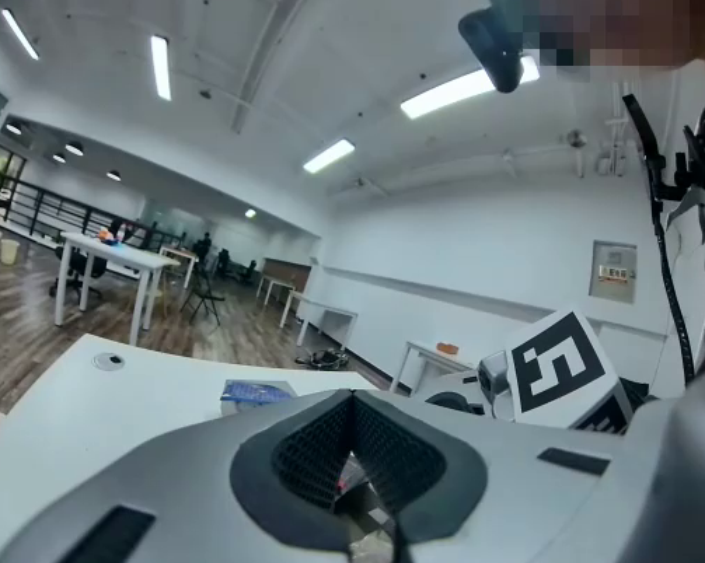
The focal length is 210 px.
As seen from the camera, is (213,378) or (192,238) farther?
(192,238)

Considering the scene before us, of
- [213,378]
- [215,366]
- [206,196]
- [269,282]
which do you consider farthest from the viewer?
[269,282]

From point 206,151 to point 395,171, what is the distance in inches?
133.71

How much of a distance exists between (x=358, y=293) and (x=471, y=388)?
365.1cm

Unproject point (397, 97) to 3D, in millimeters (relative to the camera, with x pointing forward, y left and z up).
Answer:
(2009, -524, 2155)

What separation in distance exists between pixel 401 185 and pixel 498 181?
1551 millimetres

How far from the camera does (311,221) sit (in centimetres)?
457.4

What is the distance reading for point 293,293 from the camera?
3.723 m

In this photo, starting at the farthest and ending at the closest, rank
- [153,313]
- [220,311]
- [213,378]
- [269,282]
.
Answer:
[269,282] > [220,311] > [153,313] > [213,378]

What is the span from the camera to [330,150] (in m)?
2.580

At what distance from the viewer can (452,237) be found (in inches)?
102.44

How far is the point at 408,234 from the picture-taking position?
316.3 cm

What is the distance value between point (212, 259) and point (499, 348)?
20.350 ft

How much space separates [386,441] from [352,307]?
375.4 centimetres

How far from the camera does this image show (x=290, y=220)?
14.057 ft

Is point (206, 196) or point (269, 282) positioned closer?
point (206, 196)

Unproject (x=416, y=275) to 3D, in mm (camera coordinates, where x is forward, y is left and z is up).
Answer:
(2880, -894, 89)

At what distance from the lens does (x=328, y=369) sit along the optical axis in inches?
98.91

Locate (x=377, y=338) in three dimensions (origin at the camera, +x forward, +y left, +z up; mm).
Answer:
(3201, -390, -877)

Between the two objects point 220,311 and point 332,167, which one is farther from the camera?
point 332,167

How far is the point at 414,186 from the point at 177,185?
5412 millimetres

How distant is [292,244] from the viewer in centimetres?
571.0

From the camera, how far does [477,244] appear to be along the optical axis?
231.4 cm
